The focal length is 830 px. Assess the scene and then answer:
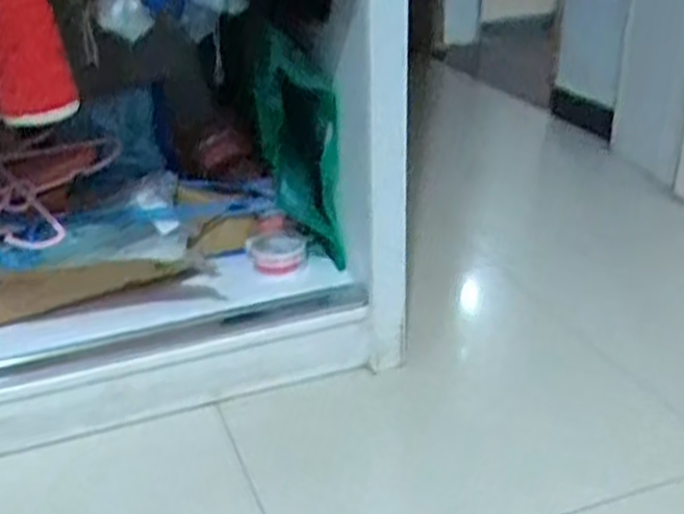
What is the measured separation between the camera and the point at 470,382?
1363mm

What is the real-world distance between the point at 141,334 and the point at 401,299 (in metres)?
0.373

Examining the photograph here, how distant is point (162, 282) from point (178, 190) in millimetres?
159

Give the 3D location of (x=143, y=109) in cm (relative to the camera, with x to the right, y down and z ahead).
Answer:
(-31.8, -23.6, 132.3)

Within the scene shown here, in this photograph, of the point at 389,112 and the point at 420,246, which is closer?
the point at 389,112

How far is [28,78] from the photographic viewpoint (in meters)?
0.972

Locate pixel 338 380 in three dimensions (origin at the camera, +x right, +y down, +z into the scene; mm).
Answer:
(-5, 182, 1221)

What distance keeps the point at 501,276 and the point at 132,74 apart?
28.12 inches

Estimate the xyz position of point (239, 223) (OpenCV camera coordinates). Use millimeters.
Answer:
(-155, -51, 1257)

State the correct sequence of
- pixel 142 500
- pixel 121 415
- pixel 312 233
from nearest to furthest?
pixel 142 500
pixel 121 415
pixel 312 233

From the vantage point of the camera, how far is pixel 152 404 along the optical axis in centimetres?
112.6

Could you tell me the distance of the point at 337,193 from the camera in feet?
3.870

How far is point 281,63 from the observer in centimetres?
112.9

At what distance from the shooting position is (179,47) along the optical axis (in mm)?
1202

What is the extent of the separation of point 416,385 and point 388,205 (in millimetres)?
327

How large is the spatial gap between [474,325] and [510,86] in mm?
1041

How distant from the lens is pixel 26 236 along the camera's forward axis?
3.746 feet

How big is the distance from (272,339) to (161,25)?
1.553 feet

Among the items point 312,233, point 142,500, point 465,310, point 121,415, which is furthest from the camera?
point 465,310

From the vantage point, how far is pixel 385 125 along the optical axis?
1.036 m

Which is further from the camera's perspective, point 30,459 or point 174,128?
point 174,128

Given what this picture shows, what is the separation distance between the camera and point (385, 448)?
4.257 ft

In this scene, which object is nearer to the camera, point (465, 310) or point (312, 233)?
point (312, 233)
